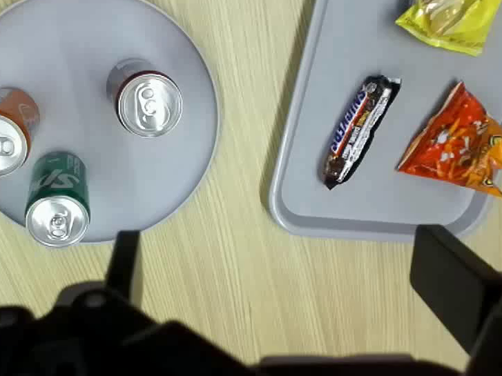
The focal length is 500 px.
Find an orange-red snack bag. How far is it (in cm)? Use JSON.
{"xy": [460, 145], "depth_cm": 56.6}
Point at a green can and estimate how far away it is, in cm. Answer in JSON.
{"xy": [59, 183], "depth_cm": 44.8}
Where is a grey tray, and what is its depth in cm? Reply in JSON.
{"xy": [358, 209], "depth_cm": 62.4}
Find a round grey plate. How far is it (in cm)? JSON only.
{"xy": [81, 38], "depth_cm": 48.6}
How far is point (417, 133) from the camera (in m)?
0.599
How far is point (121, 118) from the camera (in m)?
0.418
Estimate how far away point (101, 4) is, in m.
0.475
